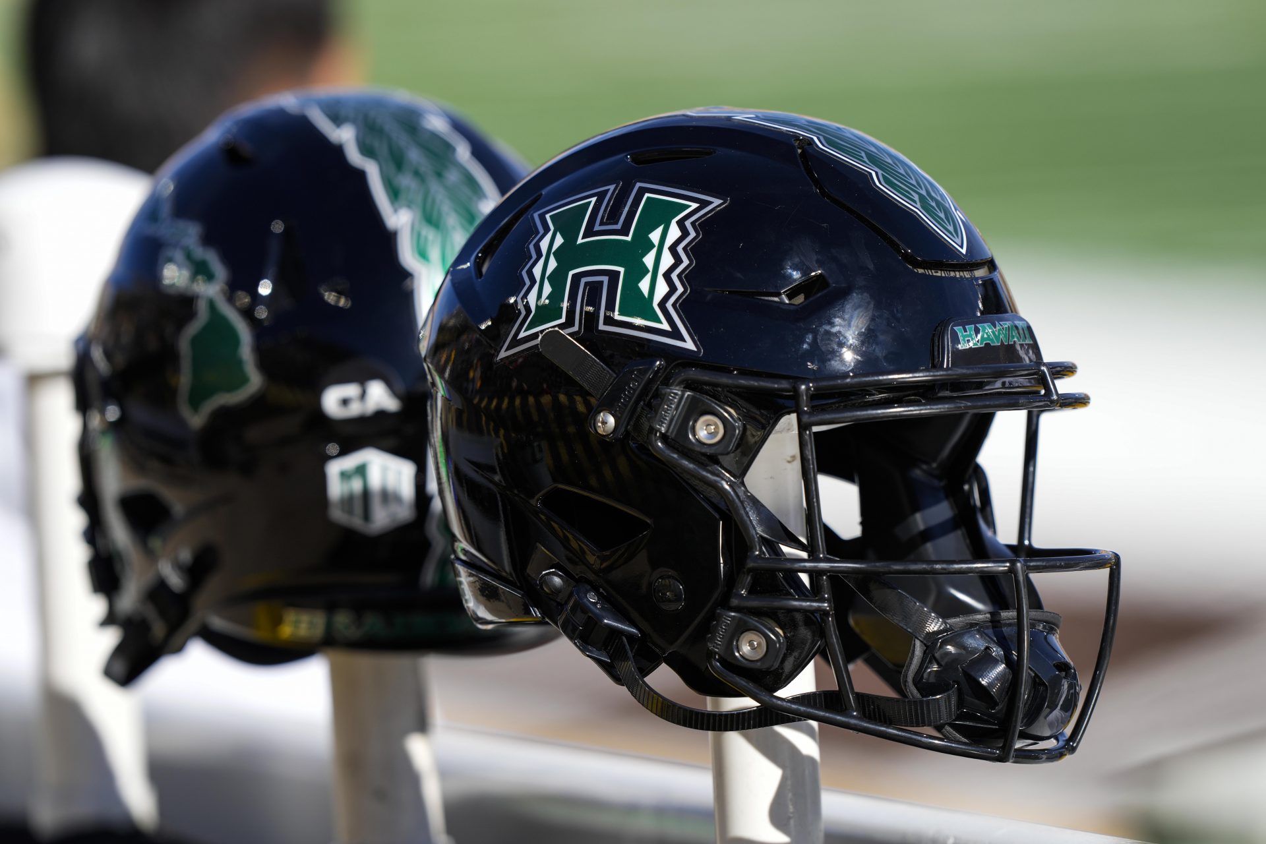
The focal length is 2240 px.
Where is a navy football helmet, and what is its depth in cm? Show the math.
Pixel: (723, 377)
Opposite edges: (506, 200), (1083, 732)
Size in the image = sqrt((1083 - 506)**2 + (732 - 200)**2) = 785 px
True size ~ 33.3 cm
Distance = focal length * true size / size in the image = 2240 * 33.3 / 785 = 95.0 cm
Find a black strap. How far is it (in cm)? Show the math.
Pixel: (770, 717)
Opposite edges: (631, 693), (955, 714)
Size in the image = sqrt((955 - 631)**2 + (714 - 693)**2) = 325 px
True size ~ 13.4 cm
Distance = focal length * true size / size in the image = 2240 * 13.4 / 325 = 92.4 cm
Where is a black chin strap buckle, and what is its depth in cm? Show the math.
Pixel: (595, 626)
Opposite edges: (571, 591), (620, 681)
Size in the image = sqrt((620 - 571)**2 + (681 - 591)**2) = 102 px
True size ~ 4.4 cm
Distance = focal length * true size / size in the image = 2240 * 4.4 / 102 = 96.6 cm
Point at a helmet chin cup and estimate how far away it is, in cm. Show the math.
Pixel: (995, 676)
Opposite edges: (908, 661), (1080, 690)
Size in the image = sqrt((1080 - 908)**2 + (690 - 661)**2) = 174 px
True size ~ 7.4 cm
Distance = focal length * true size / size in the image = 2240 * 7.4 / 174 = 95.3 cm
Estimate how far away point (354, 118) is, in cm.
123.8
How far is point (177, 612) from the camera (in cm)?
121.6
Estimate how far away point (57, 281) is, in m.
1.441
